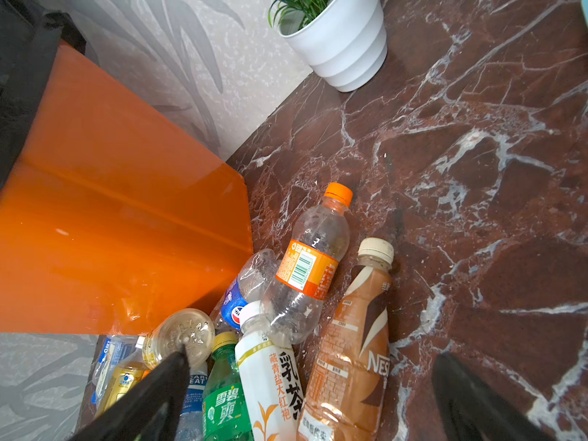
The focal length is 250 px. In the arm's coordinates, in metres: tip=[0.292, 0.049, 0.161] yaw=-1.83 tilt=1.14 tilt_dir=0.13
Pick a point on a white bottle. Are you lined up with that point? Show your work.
White bottle: pixel (270, 380)
Spot straight below the gripper: (425, 370)
Gap right in the picture ≈ -0.121 m
Gap up in the picture ≈ -0.006 m
Picture right, in the arm's axes = (cos(yaw), sin(yaw)) = (cos(-1.83), sin(-1.83)) = (-0.256, -0.967)
Picture up, in the arm's axes = (-sin(yaw), cos(yaw)) = (0.967, -0.256)
Move = gap right × picture right + gap up × picture up = -0.121 × (-0.256, -0.967) + (-0.006) × (0.967, -0.256) = (0.025, 0.119) m
New position = tip + move = (0.292, 0.049) + (0.025, 0.119) = (0.317, 0.168) m
Length of the move = √(0.025² + 0.119²) = 0.122 m
Lined up (within 0.02 m)? 0.122 ≥ 0.02, so no
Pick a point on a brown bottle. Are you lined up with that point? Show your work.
Brown bottle: pixel (351, 368)
Spot straight below the gripper: (425, 370)
Gap right in the picture ≈ -0.037 m
Gap up in the picture ≈ 0.000 m
Picture right, in the arm's axes = (cos(yaw), sin(yaw)) = (cos(-1.83), sin(-1.83)) = (-0.256, -0.967)
Picture up, in the arm's axes = (-sin(yaw), cos(yaw)) = (0.967, -0.256)
Move = gap right × picture right + gap up × picture up = -0.037 × (-0.256, -0.967) + 0.000 × (0.967, -0.256) = (0.009, 0.036) m
New position = tip + move = (0.292, 0.049) + (0.009, 0.036) = (0.301, 0.085) m
Length of the move = √(0.009² + 0.036²) = 0.037 m
Lined up (within 0.02 m)? 0.037 ≥ 0.02, so no
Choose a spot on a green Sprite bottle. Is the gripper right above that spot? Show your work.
Green Sprite bottle: pixel (226, 418)
Spot straight below the gripper: (425, 370)
Gap right in the picture ≈ -0.173 m
Gap up in the picture ≈ -0.035 m
Picture right, in the arm's axes = (cos(yaw), sin(yaw)) = (cos(-1.83), sin(-1.83)) = (-0.256, -0.967)
Picture up, in the arm's axes = (-sin(yaw), cos(yaw)) = (0.967, -0.256)
Move = gap right × picture right + gap up × picture up = -0.173 × (-0.256, -0.967) + (-0.035) × (0.967, -0.256) = (0.010, 0.176) m
New position = tip + move = (0.292, 0.049) + (0.010, 0.176) = (0.302, 0.225) m
Length of the move = √(0.010² + 0.176²) = 0.176 m
Lined up (within 0.02 m)? 0.176 ≥ 0.02, so no
